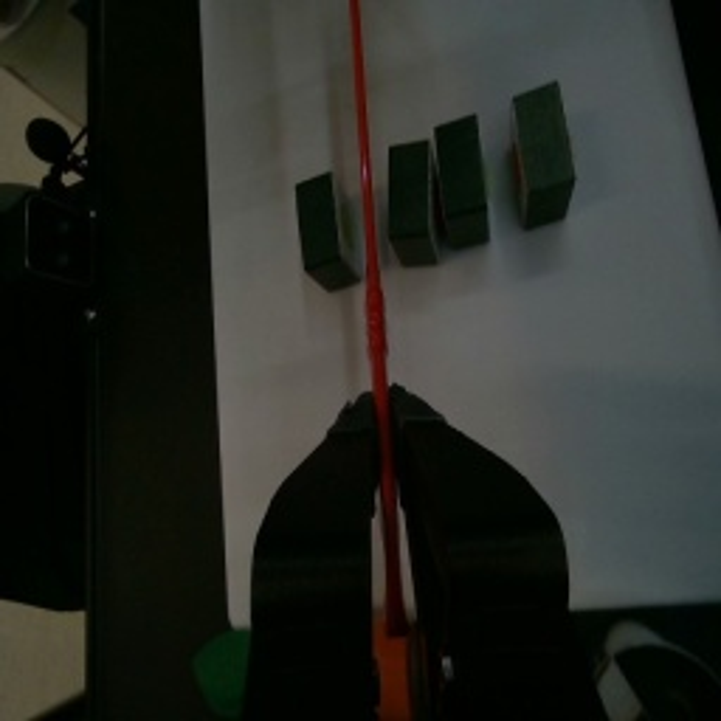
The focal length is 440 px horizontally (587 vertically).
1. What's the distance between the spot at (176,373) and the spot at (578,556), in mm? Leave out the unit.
254
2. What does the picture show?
A dark gripper holds a thin red stick over a white surface with four dark green blocks standing on it.
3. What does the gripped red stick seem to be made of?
Shiny plastic
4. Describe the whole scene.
A black two-fingered gripper reaches in from the bottom, holding a long red stick that points away from it. Four dark green blocks stand in a loose row on a white surface, one to the left of the stick and three to the right. The surroundings are dim, with dark equipment along the left side and a green object near the bottom.
